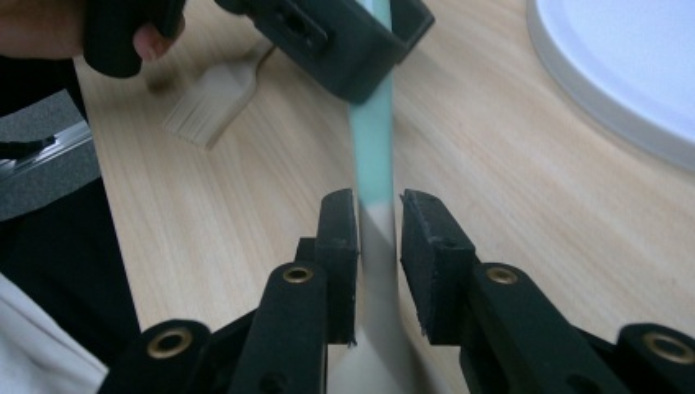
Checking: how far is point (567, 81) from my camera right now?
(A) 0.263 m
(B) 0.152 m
(B) 0.152 m
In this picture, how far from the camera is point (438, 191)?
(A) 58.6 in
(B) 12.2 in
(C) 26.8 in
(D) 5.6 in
(D) 5.6 in
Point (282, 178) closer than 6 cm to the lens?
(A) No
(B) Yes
(A) No
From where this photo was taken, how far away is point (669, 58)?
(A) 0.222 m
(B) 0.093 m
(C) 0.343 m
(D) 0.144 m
(D) 0.144 m
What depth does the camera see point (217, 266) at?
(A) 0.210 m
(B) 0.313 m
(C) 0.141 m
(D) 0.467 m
(C) 0.141 m
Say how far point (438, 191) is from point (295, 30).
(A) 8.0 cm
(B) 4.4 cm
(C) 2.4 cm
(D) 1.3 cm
(A) 8.0 cm
